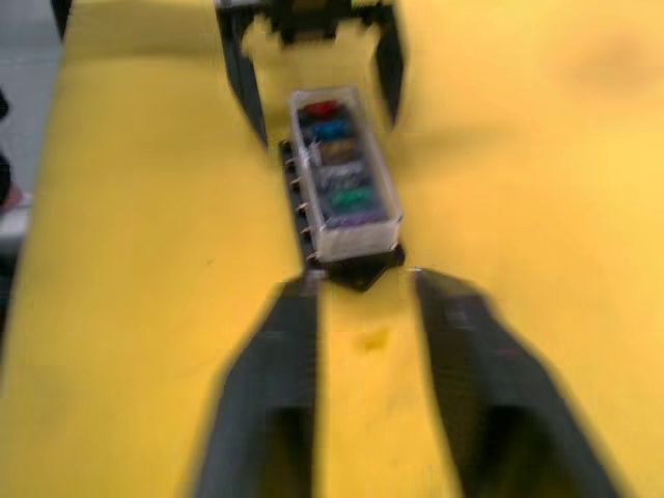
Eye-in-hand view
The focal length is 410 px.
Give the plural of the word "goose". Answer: Geese
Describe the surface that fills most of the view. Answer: It is a plain yellow surface, like a tabletop.
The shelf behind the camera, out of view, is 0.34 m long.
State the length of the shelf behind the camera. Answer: 0.34 m
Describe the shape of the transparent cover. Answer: It is a long rectangular block shape.
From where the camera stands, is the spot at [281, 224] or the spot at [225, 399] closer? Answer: the spot at [225, 399]
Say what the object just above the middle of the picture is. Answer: It is a clear plastic case on a black base, with a row of coloured pieces inside.
